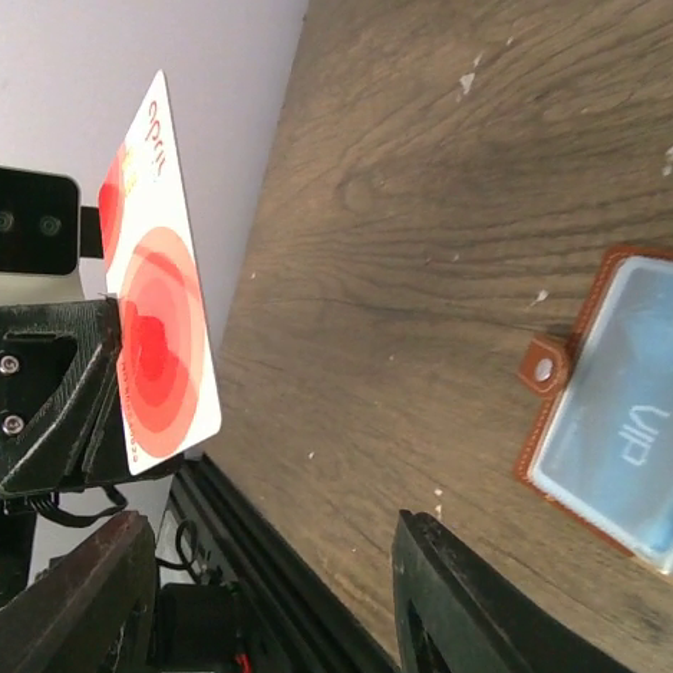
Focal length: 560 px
Input: What direction, left or right, puts the gripper in line with the red-and-white credit card at pixel (168, 383)?
Output: Left
Input: What lateral offset do the fingertips have to make up to be aligned with the blue credit card at pixel (636, 436)?
Output: 124 millimetres right
Input: For this image, determine the depth of the red-and-white credit card at pixel (168, 383).
Output: About 124 millimetres
Input: How far does the arm still need to advance before the fingertips are even with the blue credit card at pixel (636, 436)?
Output: About 88 millimetres
